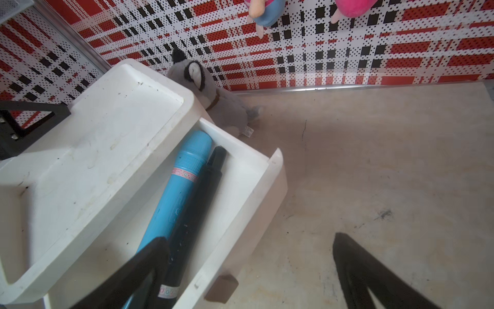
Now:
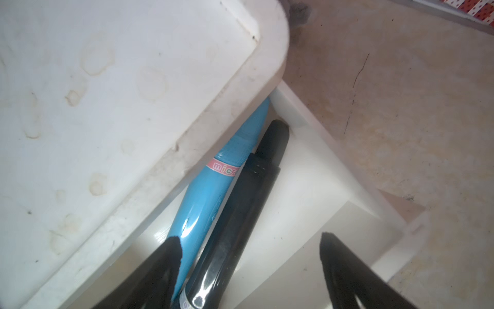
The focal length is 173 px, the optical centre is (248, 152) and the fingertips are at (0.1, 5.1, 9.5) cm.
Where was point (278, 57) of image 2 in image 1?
[190, 104]
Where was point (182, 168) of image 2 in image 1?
[148, 152]
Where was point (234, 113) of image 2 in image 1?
[172, 126]
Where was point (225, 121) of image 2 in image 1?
[168, 130]
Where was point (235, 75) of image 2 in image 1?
[173, 114]
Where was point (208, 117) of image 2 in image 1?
[162, 130]
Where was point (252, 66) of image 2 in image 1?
[180, 110]
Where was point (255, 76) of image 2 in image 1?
[181, 112]
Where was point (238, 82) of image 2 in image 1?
[175, 116]
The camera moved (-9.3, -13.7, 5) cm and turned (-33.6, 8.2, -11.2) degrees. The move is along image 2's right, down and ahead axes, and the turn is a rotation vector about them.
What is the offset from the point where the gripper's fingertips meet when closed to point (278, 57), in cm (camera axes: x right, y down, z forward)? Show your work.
In image 1: (190, 104)
Lens distortion: small
Corrected for the turn = (190, 104) rotated by (33.6, -8.2, 11.2) degrees = (151, -84)
Disparity in y = -84 - 57 = -141 px
Pixels from centre = -84 - 152 = -236 px
Depth = (focal length * move down - pixels from centre * move ahead) / disparity = (173 * (-13.7) - (-236) * 5) / (-141) = (-2370.1 - (-1180)) / (-141) = -1190.1 / (-141) = 8.4 cm
Right of the camera ≈ 1.5 cm
Down from the camera ≈ -4.3 cm
Offset = (right, down, depth) - fingertips = (1.5, -4.3, 8.4) - (0.1, 5.1, 9.5) = (1.4, -9.4, -1.1) cm
Would closing now pinch that exact spot? no
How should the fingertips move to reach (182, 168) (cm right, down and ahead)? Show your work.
In image 1: (148, 152)
Lens distortion: small
Corrected for the turn = (148, 152) rotated by (33.6, -8.2, 11.2) degrees = (93, -4)
Disparity in y = -4 - 168 = -172 px
Pixels from centre = -4 - 152 = -156 px
Depth = (focal length * move down - pixels from centre * move ahead) / disparity = (173 * (-13.7) - (-156) * 5) / (-172) = (-2370.1 - (-780)) / (-172) = -1590.1 / (-172) = 9.2 cm
Right of the camera = (x - centre x) * depth / focal length = (182 - 248) * 9.2 / 173 = -3.5 cm
Down from the camera = (y - centre y) * depth / focal length = (168 - 152) * 9.2 / 173 = 0.9 cm
Offset = (right, down, depth) - fingertips = (-3.5, 0.9, 9.2) - (0.1, 5.1, 9.5) = (-3.6, -4.2, -0.3) cm
Would closing now pinch that exact spot? no
